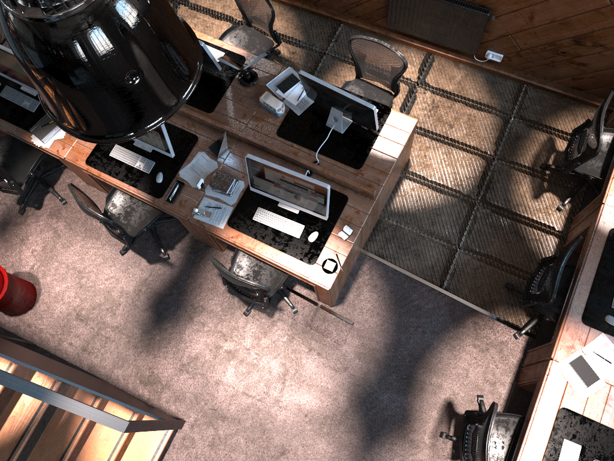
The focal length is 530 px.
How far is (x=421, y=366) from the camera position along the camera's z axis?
4.74 m

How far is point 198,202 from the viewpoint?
4.64 metres

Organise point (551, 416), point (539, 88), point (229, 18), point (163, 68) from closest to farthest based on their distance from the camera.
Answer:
point (163, 68) < point (551, 416) < point (539, 88) < point (229, 18)

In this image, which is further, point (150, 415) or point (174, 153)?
point (174, 153)

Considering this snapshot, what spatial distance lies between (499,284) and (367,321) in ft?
4.16

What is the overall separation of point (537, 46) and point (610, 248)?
2155 millimetres

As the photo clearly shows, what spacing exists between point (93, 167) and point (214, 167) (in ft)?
3.69

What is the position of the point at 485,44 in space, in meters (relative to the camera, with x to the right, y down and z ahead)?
(1.83, -1.90, 5.44)

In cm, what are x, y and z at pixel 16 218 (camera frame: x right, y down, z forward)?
(-303, -13, 555)

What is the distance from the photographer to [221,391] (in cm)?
480

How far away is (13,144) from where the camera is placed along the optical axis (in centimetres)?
532

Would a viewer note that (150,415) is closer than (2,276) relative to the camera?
Yes

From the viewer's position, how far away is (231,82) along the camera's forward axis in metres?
5.01

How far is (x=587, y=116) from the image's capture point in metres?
5.43

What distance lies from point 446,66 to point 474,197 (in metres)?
1.54

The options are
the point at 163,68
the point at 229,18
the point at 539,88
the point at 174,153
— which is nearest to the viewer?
the point at 163,68

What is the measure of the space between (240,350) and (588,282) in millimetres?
2992

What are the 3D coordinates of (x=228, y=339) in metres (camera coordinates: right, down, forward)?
(-0.74, 1.01, 4.96)

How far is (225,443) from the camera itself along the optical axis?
465 centimetres

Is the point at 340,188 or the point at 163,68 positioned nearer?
the point at 163,68

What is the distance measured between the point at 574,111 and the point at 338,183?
274 centimetres

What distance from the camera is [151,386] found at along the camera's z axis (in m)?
4.87

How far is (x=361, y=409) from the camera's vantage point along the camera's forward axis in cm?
465
